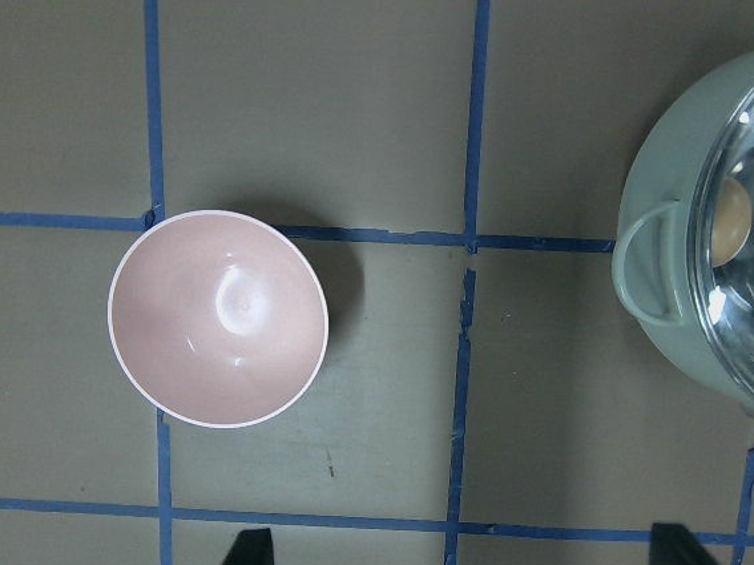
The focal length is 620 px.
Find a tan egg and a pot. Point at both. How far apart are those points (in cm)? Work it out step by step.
Tan egg: pixel (732, 218), depth ≈ 39.0 cm
Pot: pixel (722, 251), depth ≈ 39.4 cm
Offset in the image plane ≈ 2.1 cm
Depth offset = 39.4 - 39.0 = 0.4 cm
Total distance = √(offset in the image plane² + depth offset²) = √(2.1² + 0.4²) = 2.1 cm
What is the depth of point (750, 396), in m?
0.35
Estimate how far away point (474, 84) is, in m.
0.45
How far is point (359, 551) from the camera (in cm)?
51.8
